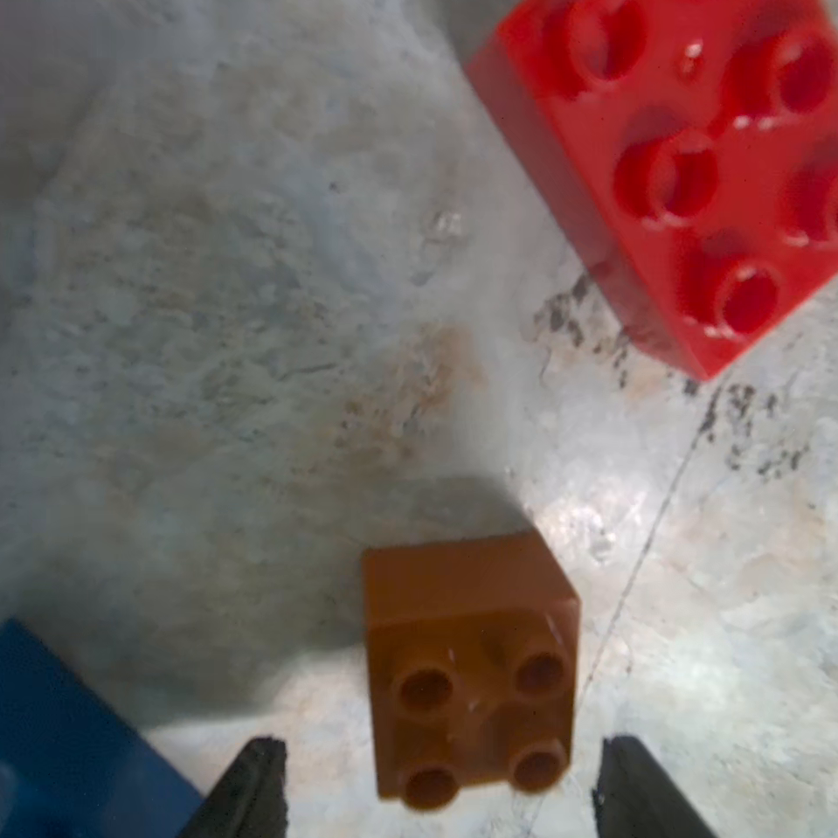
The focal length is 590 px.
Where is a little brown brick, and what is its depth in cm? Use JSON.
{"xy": [471, 669], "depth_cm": 8.6}
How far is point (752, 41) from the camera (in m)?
0.067
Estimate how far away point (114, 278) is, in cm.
8.2
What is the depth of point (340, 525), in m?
0.100
